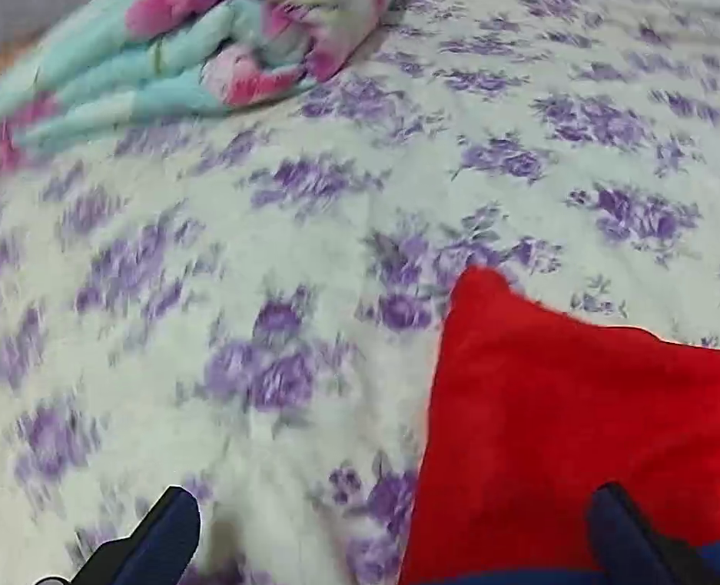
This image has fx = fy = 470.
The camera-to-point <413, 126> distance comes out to 26.6 centimetres.
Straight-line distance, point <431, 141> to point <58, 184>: 28.5 centimetres.
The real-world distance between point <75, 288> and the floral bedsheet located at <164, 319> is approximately 8.3 centimetres.
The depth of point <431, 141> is 25.4 centimetres.
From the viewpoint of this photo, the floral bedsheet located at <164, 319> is 18.4 centimetres away.
